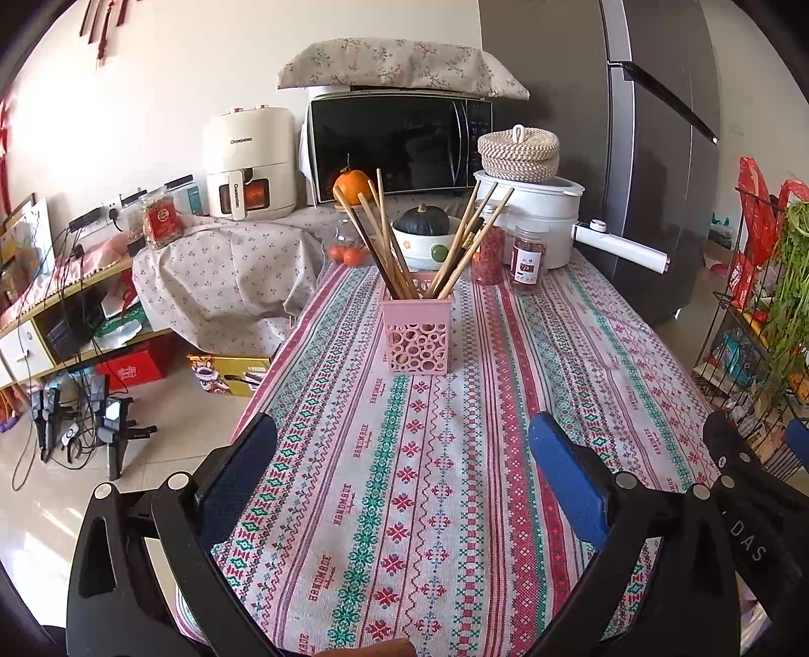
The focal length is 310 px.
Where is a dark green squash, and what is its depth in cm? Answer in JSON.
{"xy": [425, 220], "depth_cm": 59.0}
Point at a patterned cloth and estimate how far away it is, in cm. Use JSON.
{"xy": [403, 509], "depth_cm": 23.1}
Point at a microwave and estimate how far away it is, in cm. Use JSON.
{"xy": [419, 138], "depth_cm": 65.3}
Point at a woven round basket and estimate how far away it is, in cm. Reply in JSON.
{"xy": [521, 153], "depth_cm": 46.4}
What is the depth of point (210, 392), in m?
0.784
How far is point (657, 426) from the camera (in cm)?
25.9
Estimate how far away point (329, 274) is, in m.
0.621
